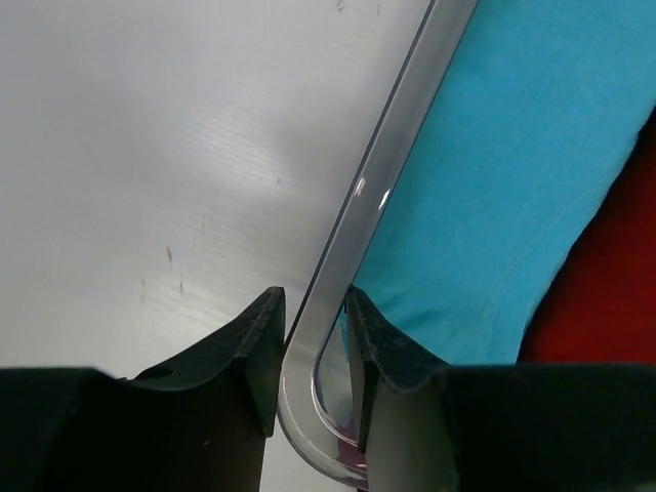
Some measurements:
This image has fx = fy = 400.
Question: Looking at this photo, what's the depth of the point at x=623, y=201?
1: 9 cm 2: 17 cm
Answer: 2

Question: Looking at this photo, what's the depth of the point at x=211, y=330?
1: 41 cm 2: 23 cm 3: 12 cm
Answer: 2

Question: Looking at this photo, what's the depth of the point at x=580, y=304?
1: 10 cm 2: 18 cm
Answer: 2

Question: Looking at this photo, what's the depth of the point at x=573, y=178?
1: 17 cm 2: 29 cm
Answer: 1

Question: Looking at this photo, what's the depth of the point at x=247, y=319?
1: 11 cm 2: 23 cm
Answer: 1

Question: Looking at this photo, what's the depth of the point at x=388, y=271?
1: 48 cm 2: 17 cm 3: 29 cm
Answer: 2

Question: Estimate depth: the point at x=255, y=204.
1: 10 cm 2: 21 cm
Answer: 2

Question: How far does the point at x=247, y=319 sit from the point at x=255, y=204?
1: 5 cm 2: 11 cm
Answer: 2

